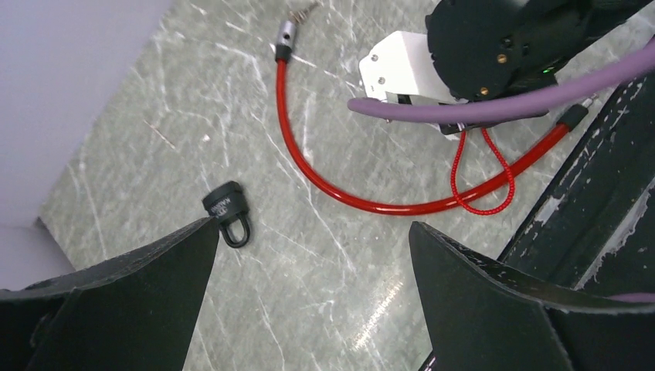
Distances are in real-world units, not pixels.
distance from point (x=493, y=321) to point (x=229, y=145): 48.3 centimetres
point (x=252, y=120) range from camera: 50.5 centimetres
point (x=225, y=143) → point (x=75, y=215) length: 34.3 centimetres
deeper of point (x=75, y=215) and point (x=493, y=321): point (x=75, y=215)
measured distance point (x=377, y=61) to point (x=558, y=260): 26.4 centimetres
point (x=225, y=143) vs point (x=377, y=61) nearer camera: point (x=377, y=61)
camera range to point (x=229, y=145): 51.0 centimetres
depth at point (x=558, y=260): 32.6 centimetres
